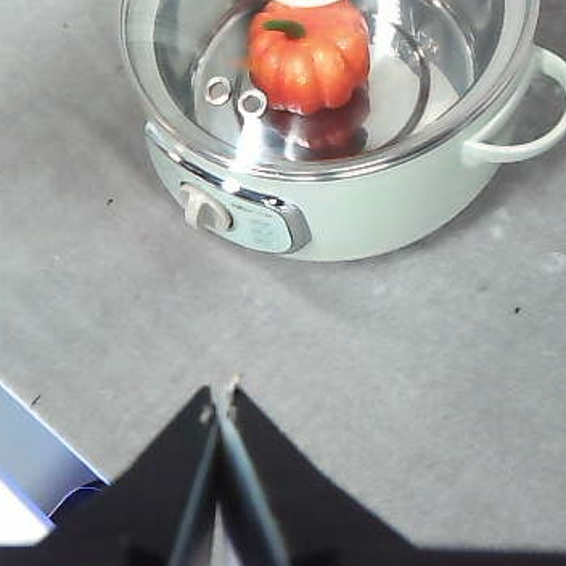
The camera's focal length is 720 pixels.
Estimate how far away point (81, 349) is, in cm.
51.9
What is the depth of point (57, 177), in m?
0.578
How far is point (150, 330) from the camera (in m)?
0.515
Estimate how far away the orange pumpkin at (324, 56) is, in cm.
45.4
